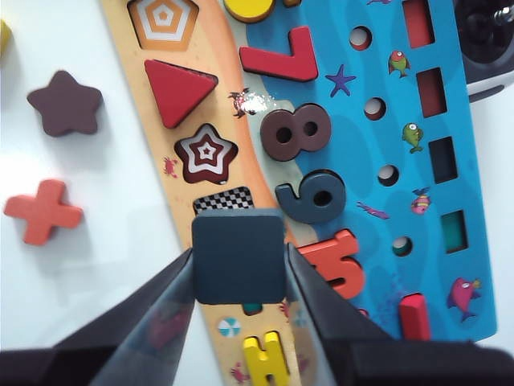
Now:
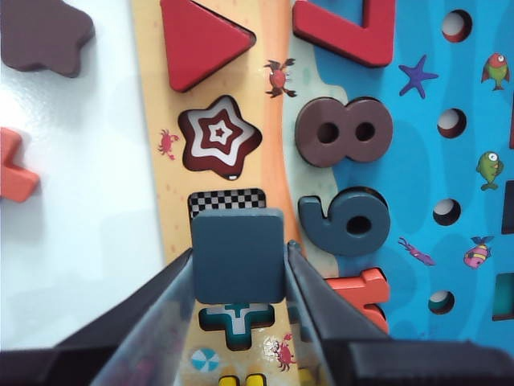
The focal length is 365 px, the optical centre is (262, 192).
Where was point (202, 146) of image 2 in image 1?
[196, 164]
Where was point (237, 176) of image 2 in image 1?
[226, 180]
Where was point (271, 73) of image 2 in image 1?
[234, 101]
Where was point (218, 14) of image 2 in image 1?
[188, 68]
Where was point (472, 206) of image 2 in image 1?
[406, 167]
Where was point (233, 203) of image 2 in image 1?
[227, 202]
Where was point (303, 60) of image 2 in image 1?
[255, 87]
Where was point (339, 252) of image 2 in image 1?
[313, 221]
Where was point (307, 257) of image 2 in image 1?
[291, 231]
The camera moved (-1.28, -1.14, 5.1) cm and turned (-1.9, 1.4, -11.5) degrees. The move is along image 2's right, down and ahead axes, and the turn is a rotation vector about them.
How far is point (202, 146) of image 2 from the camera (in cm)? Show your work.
Same point in image 1: (196, 164)
Lens distortion: small
Corrected for the turn = (196, 164) rotated by (1.9, -1.4, 11.5) degrees = (195, 138)
Parallax in y = 138 - 146 = -8 px, too small to triangulate
Depth ≈ 15.7 cm
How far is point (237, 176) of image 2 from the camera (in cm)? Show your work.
Same point in image 1: (226, 180)
Lens distortion: small
Corrected for the turn = (226, 180) rotated by (1.9, -1.4, 11.5) degrees = (221, 160)
Parallax in x = 221 - 237 = -16 px
Pixels from centre = 221 - 262 = -41 px
Depth = (focal length × move right - pixels from centre × move ahead) / parallax = (365 × (-1.28) - (-41) × 5.1) / (-16) = (-467.2 - (-209.1)) / (-16) = -258.1 / (-16) = 16.1 cm
